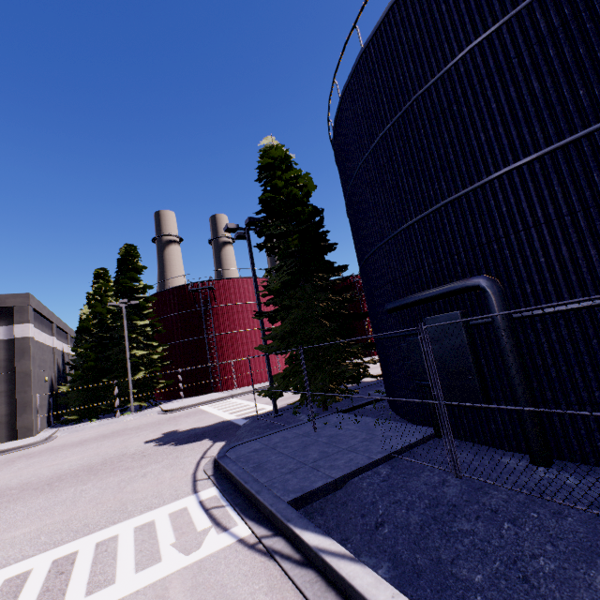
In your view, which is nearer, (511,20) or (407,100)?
(511,20)

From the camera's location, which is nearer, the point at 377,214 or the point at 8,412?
the point at 377,214

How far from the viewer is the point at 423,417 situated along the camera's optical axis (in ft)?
30.3

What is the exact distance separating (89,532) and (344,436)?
6.77 meters

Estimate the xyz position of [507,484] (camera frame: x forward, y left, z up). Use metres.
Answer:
(5.52, -3.82, -3.39)

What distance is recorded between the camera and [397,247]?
9398 millimetres

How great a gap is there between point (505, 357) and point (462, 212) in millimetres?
3508

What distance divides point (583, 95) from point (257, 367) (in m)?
31.7

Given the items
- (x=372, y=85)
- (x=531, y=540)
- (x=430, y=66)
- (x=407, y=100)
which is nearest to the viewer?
(x=531, y=540)

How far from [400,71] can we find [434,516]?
424 inches

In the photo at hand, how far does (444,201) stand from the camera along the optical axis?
7621mm

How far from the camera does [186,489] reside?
8180 millimetres

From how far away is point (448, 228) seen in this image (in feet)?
25.0

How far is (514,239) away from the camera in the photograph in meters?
6.44

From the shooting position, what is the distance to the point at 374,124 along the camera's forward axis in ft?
31.8

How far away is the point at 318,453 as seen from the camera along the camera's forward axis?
8383mm

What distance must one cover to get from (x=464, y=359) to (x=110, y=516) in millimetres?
9512

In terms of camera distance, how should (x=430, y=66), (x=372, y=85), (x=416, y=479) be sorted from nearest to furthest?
(x=416, y=479)
(x=430, y=66)
(x=372, y=85)

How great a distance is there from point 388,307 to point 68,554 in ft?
31.2

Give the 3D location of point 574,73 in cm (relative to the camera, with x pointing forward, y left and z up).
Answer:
(565, -517, 427)

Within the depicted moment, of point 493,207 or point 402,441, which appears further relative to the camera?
point 402,441

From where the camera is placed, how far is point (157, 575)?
4941mm

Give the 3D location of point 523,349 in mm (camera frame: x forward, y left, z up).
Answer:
(6418, -4783, -1053)
